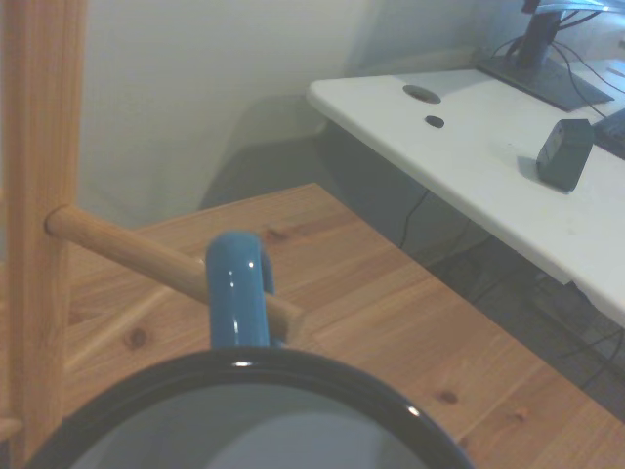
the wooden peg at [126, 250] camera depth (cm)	15.8
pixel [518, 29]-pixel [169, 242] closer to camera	pixel [169, 242]
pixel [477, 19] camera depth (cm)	126.9
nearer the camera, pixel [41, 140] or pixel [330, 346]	pixel [41, 140]
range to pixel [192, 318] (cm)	46.0
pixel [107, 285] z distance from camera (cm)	46.2
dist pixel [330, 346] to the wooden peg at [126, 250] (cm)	33.3
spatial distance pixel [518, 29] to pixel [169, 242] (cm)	118.2
